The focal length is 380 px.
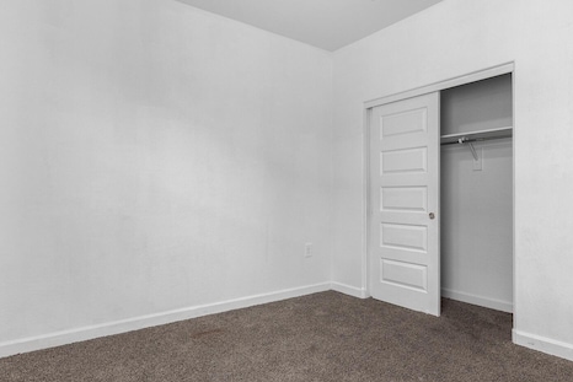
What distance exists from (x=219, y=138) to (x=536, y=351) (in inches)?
118

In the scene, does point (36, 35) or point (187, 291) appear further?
point (187, 291)

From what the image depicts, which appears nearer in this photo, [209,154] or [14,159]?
[14,159]

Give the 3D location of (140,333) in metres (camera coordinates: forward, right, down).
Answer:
(2.94, -1.13, 1.11)

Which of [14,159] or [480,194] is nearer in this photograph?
[14,159]

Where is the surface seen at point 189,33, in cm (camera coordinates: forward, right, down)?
(336, -83, -136)

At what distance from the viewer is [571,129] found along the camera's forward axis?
2.40m

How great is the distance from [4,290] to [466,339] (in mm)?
3223

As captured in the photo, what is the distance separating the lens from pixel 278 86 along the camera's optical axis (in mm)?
3921

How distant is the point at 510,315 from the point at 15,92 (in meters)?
4.24

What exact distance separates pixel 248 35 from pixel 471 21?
6.51 ft

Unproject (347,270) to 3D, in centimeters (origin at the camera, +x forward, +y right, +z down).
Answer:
(410, 68, 88)

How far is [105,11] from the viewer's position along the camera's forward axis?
297cm

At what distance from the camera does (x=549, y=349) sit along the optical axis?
2442 mm

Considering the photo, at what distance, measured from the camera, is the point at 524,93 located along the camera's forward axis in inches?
104

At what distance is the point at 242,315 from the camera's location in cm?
337

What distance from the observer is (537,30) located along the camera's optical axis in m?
2.59

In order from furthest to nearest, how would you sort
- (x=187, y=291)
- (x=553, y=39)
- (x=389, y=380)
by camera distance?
1. (x=187, y=291)
2. (x=553, y=39)
3. (x=389, y=380)

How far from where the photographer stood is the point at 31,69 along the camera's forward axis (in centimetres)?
268

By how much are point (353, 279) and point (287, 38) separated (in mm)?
2649

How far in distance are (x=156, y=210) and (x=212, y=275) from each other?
2.55ft

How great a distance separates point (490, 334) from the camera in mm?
2787

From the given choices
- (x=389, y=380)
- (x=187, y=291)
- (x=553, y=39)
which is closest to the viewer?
(x=389, y=380)
